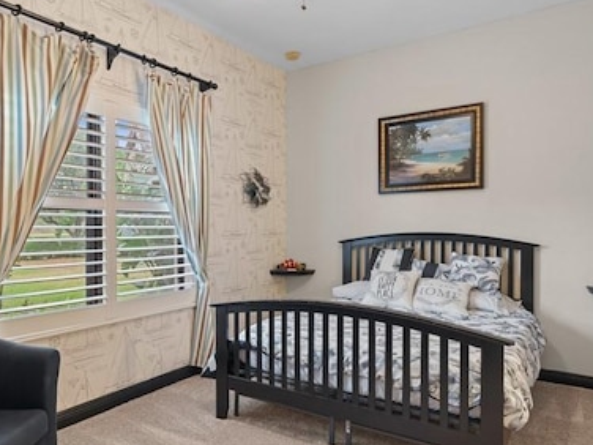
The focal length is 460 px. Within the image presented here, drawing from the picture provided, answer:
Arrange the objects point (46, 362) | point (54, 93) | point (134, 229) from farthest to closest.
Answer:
point (134, 229) → point (54, 93) → point (46, 362)

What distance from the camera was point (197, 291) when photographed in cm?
399

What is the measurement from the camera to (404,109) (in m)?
4.91

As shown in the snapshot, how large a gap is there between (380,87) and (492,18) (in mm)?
1092

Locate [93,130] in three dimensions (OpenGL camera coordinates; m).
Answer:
(-1.45, 0.66, -3.12)

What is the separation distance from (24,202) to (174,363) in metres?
1.95

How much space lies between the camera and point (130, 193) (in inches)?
134

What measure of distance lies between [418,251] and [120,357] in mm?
2973

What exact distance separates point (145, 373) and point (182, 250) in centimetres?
106

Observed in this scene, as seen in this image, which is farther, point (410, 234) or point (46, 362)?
point (410, 234)

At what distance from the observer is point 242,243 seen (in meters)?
4.74

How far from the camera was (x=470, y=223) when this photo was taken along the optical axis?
4.61 meters

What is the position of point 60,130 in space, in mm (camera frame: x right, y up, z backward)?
(-1493, 586, -2720)

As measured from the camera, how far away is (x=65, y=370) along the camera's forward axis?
2.83 m

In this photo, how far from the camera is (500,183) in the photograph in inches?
178

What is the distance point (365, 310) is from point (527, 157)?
8.31ft

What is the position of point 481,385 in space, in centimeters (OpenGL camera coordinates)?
(86, -79, -239)

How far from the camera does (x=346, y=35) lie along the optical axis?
4.60 m

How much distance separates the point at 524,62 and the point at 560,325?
2.26 meters

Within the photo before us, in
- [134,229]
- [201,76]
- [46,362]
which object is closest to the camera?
[46,362]

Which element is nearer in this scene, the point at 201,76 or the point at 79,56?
the point at 79,56

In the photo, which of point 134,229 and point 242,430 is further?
point 134,229

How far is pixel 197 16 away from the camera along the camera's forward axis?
3968 mm
